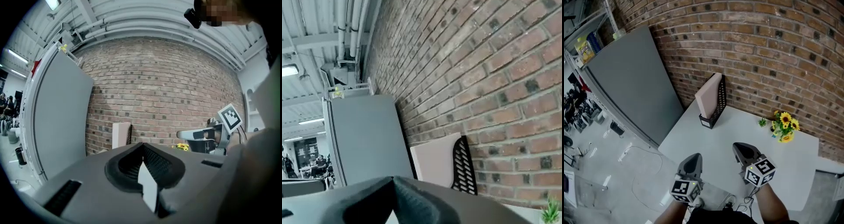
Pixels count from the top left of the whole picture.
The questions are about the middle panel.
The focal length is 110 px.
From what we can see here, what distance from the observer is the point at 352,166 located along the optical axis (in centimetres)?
59.0

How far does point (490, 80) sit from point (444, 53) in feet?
0.830

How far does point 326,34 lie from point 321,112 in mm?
2589

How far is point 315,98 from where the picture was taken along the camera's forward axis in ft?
7.409

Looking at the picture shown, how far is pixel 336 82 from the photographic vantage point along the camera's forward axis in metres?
1.657

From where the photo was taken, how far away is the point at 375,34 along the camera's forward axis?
47.57 inches

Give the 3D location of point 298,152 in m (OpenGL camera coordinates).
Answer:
(-3.898, -1.274, -2.167)

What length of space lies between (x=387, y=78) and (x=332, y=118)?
677mm

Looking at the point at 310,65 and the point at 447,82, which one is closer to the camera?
the point at 447,82

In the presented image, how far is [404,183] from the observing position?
87mm

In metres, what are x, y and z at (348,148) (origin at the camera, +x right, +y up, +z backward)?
(-0.466, -0.234, -0.616)

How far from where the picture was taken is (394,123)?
0.856 meters

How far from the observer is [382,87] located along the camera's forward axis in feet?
4.152

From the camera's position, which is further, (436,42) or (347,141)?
(347,141)

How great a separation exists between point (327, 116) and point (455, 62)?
0.804m

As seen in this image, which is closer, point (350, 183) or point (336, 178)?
point (336, 178)

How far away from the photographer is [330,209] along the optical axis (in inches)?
1.41

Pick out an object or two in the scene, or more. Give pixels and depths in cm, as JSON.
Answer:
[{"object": "holder", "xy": [463, 166], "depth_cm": 46.1}, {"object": "folder", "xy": [435, 160], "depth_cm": 41.6}]
